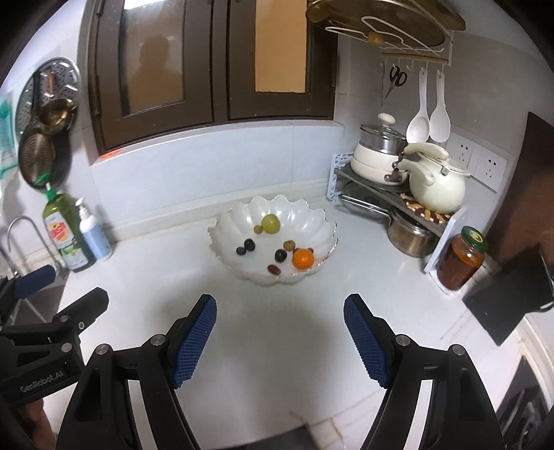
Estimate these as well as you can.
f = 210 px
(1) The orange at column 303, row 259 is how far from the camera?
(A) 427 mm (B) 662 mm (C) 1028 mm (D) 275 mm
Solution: A
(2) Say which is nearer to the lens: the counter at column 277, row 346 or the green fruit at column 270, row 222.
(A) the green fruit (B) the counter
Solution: B
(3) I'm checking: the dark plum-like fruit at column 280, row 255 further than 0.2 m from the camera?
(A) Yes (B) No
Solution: A
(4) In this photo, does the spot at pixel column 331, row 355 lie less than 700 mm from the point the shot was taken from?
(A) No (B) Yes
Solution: B
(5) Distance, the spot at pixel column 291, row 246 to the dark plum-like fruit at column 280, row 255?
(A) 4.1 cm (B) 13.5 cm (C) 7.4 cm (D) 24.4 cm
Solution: A
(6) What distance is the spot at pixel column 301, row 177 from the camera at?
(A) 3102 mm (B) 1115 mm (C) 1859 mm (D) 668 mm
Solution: D
